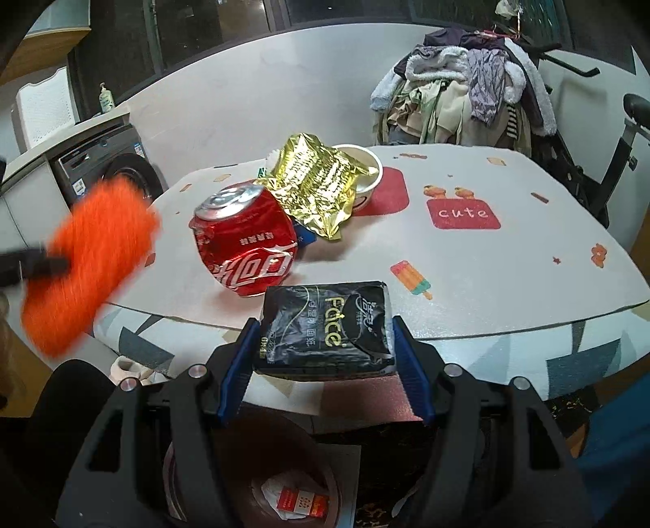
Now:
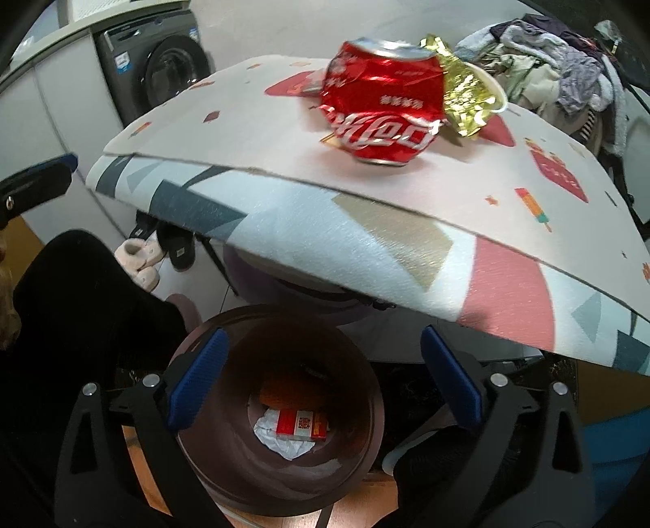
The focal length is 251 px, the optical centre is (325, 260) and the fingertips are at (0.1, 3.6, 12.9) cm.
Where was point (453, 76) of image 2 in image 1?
[314, 175]
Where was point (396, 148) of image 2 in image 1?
[261, 281]
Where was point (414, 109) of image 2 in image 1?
[270, 239]
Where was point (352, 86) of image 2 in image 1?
[214, 241]
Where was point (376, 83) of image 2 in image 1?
[229, 234]
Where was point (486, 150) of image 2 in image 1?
[369, 231]
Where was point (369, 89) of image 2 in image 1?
[227, 240]
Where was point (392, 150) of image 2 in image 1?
[258, 283]
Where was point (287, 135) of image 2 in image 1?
[199, 275]
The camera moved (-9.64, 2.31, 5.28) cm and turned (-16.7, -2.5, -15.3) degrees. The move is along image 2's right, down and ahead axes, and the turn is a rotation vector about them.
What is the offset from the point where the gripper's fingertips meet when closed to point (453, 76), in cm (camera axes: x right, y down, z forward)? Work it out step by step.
In image 1: (314, 175)
Lens distortion: too large to triangulate
Depth by eye ≈ 17.7 cm
Right of the camera ≈ 12.9 cm
Down from the camera ≈ -18.6 cm
From the fingertips = (right, down, depth) − fingertips = (12.9, -18.6, 17.7) − (0.1, 3.6, 12.9) = (12.8, -22.2, 4.8) cm
Between the fingers? no
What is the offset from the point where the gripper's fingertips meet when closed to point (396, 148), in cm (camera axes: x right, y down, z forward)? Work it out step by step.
In image 1: (261, 281)
Lens distortion: too large to triangulate
Depth by eye ≈ 16.8 cm
Right of the camera ≈ 5.3 cm
Down from the camera ≈ -8.3 cm
From the fingertips = (right, down, depth) − fingertips = (5.3, -8.3, 16.8) − (0.1, 3.6, 12.9) = (5.2, -11.9, 3.9) cm
Between the fingers? no
